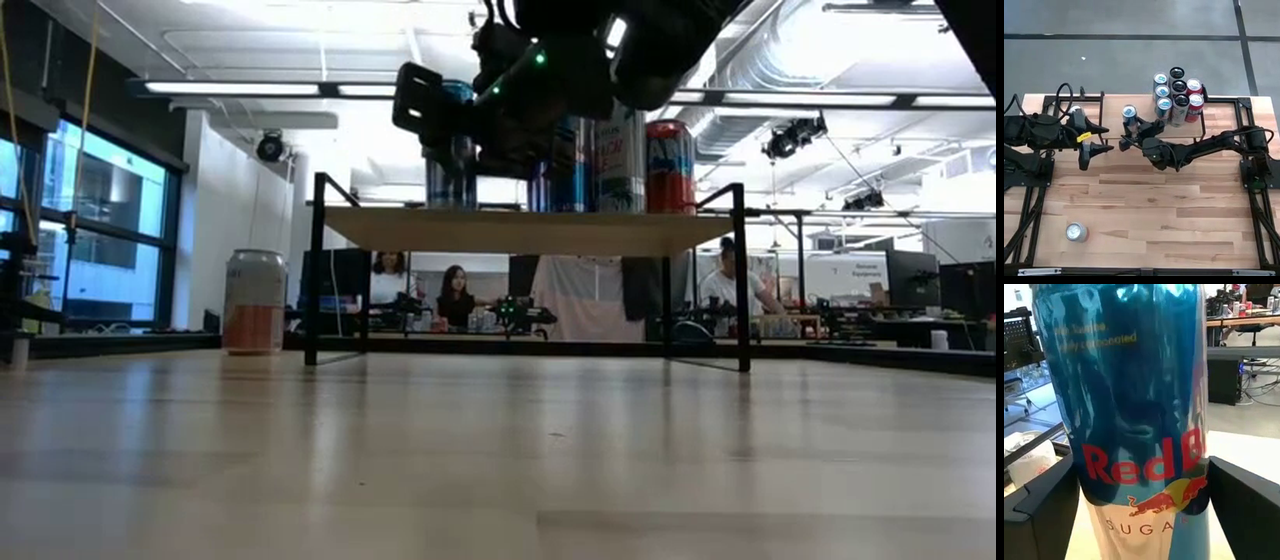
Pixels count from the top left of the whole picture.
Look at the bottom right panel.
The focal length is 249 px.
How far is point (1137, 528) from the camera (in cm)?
8.7
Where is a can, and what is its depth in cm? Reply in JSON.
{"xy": [1129, 399], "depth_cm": 7.1}
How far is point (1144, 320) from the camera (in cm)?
6.4
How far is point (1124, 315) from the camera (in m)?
0.063
